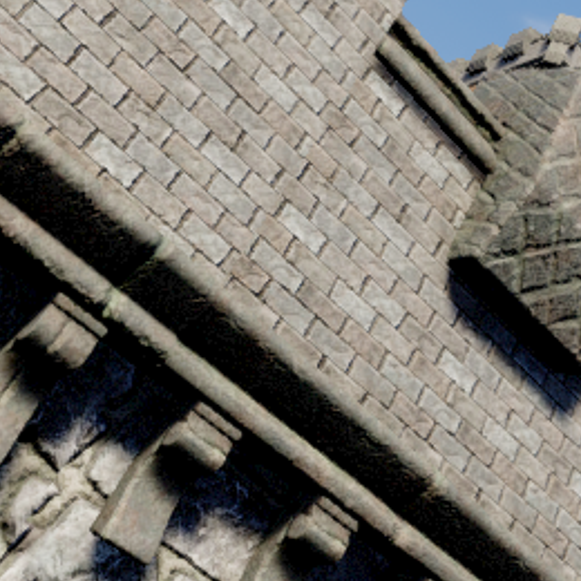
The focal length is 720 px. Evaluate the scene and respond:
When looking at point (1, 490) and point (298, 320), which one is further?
point (298, 320)

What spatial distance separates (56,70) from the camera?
3.51 metres

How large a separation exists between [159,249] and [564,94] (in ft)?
10.7

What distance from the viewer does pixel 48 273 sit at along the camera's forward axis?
11.7 feet

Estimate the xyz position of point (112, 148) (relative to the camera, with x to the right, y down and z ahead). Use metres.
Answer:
(-0.94, -0.77, 3.66)

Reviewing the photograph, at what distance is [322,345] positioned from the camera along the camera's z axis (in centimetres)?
437

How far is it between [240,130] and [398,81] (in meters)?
1.38

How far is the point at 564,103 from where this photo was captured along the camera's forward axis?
16.6ft

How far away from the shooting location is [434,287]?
4901 millimetres

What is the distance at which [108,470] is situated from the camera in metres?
4.14

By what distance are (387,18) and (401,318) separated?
6.72 ft

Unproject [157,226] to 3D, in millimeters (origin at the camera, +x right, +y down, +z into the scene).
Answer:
(-713, -364, 3782)

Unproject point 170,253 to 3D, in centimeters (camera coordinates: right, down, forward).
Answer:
(-63, -22, 375)

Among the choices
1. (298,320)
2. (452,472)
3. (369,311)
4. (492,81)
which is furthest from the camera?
(492,81)

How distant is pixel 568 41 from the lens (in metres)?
35.9

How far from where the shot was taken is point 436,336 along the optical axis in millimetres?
4880

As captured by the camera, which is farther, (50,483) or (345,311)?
(345,311)

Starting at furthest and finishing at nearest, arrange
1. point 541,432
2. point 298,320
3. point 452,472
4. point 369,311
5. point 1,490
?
point 541,432, point 452,472, point 369,311, point 298,320, point 1,490

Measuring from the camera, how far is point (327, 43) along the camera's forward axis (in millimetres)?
4473

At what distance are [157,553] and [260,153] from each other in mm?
2362

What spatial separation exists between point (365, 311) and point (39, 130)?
2248 mm

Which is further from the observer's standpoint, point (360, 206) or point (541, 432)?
point (541, 432)

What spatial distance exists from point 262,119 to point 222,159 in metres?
0.39
